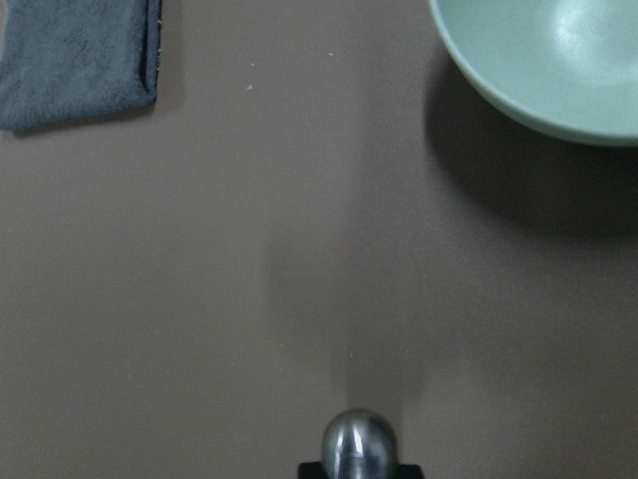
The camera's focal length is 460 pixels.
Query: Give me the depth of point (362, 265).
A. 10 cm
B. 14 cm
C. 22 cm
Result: C.
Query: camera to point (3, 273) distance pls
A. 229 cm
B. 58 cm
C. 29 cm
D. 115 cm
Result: C.
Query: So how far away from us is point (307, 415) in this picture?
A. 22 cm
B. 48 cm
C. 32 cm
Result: A.
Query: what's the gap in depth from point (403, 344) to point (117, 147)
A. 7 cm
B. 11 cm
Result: A.
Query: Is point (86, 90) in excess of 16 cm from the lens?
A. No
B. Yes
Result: B.
